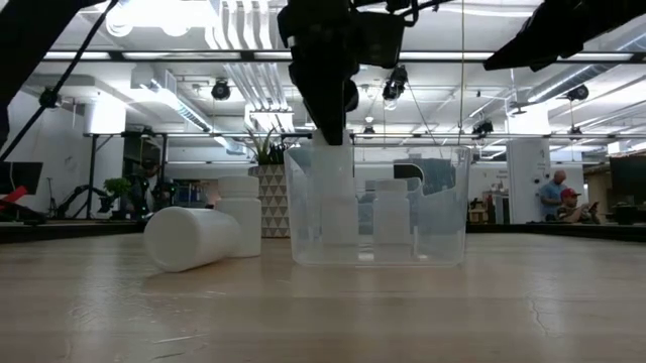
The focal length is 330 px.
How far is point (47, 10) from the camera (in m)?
0.374
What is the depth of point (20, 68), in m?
0.384
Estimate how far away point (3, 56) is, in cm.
36.3
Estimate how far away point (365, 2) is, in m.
0.357
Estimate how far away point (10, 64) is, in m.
0.373
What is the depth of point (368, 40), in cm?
32.1
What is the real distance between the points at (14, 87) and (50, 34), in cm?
7.6
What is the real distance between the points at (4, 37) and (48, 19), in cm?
4.8
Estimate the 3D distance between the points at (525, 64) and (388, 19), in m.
0.202
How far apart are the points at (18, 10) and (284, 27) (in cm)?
33.6
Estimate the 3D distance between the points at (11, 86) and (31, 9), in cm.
9.3
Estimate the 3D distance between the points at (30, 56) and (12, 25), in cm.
3.5
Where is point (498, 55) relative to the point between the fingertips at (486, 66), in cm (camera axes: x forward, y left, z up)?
-1.3, -0.8, 0.8
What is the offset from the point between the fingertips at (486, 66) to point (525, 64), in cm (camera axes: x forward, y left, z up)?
-0.7, -4.4, 0.0
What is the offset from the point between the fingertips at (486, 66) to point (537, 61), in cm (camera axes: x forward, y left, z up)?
-2.2, -4.9, -0.2
